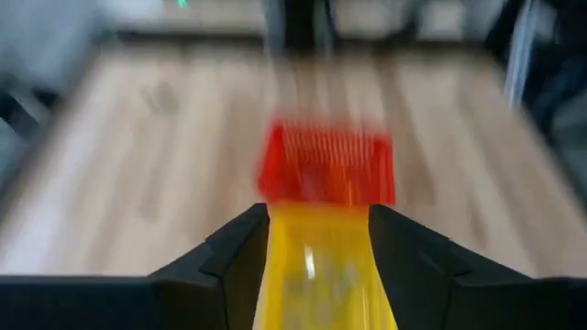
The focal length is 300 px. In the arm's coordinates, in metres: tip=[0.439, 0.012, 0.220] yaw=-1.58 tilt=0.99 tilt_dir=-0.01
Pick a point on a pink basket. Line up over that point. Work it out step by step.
Pink basket: pixel (326, 165)
Spot straight below the gripper: (304, 325)
Gap right in the picture ≈ 0.031 m
Gap up in the picture ≈ 0.191 m
Picture right, in the arm's axes = (cos(yaw), sin(yaw)) = (cos(-1.58), sin(-1.58)) = (-0.009, -1.000)
Picture up, in the arm's axes = (-sin(yaw), cos(yaw)) = (1.000, -0.009)
Move = gap right × picture right + gap up × picture up = 0.031 × (-0.009, -1.000) + 0.191 × (1.000, -0.009) = (0.191, -0.033) m
Target = tip + move = (0.439, 0.012) + (0.191, -0.033) = (0.630, -0.021) m
Length of the move = √(0.191² + (-0.033)²) = 0.194 m
Lined up already (within 0.02 m)? 0.194 ≥ 0.02, so no
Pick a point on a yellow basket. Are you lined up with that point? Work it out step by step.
Yellow basket: pixel (319, 266)
Spot straight below the gripper: (304, 325)
Gap right in the picture ≈ 0.017 m
Gap up in the picture ≈ 0.058 m
Picture right, in the arm's axes = (cos(yaw), sin(yaw)) = (cos(-1.58), sin(-1.58)) = (-0.009, -1.000)
Picture up, in the arm's axes = (-sin(yaw), cos(yaw)) = (1.000, -0.009)
Move = gap right × picture right + gap up × picture up = 0.017 × (-0.009, -1.000) + 0.058 × (1.000, -0.009) = (0.058, -0.018) m
Target = tip + move = (0.439, 0.012) + (0.058, -0.018) = (0.497, -0.006) m
Length of the move = √(0.058² + (-0.018)²) = 0.061 m
Lined up (within 0.02 m)? 0.061 ≥ 0.02, so no
